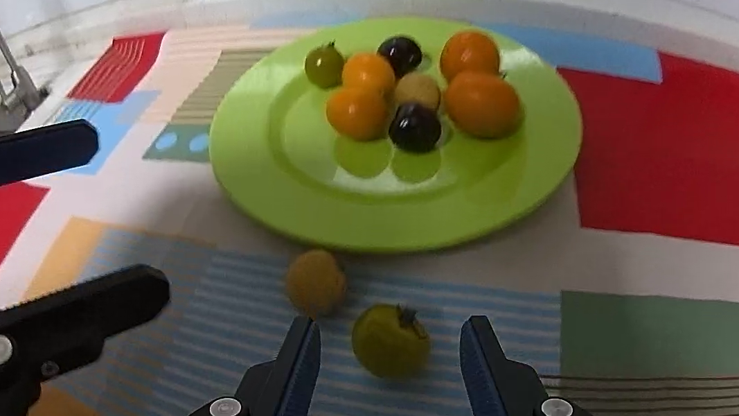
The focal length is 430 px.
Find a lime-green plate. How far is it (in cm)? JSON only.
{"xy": [273, 160], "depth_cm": 22.5}
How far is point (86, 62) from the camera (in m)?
0.391
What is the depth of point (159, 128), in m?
0.276
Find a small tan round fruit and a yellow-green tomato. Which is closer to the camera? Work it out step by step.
Small tan round fruit: pixel (316, 283), depth ≈ 16.5 cm
Yellow-green tomato: pixel (391, 340), depth ≈ 14.5 cm
Depths: 14.5 < 16.5
Answer: yellow-green tomato
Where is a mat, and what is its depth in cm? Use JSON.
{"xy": [689, 146], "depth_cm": 23.0}
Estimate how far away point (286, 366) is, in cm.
9.4
